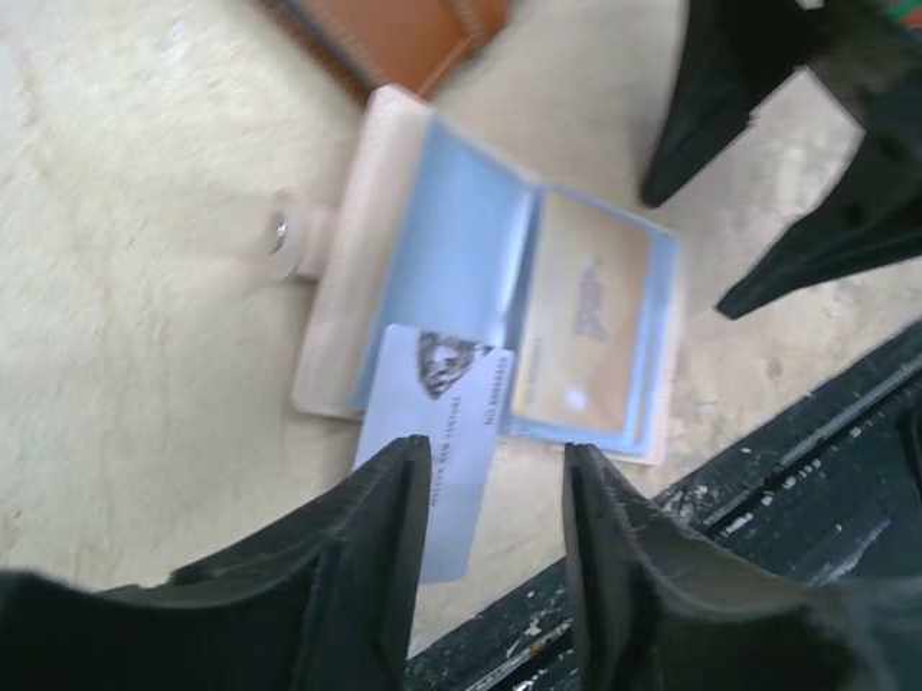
### If the box drawn around the yellow credit card at column 575, row 373 is expanded until it covers the brown wallet too, which vertical edge of the box stays where it was, the left or right one?
right

### If a strip of tape covers one side edge of the picture far enough to hide the brown wallet but not the yellow credit card at column 575, row 373, which edge is it on: left or right?
left

